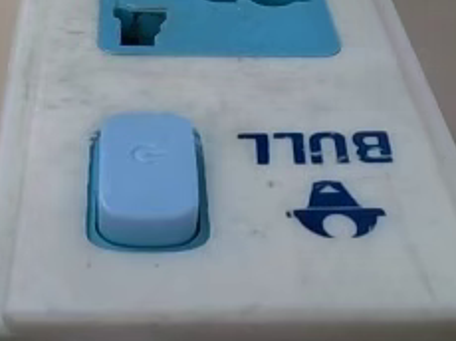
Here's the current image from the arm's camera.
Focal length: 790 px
the pale blue switch width across (mm) = 10
estimated 3D distance, the power strip near 238,250 to the pale blue switch near 145,151 (mm) = 14
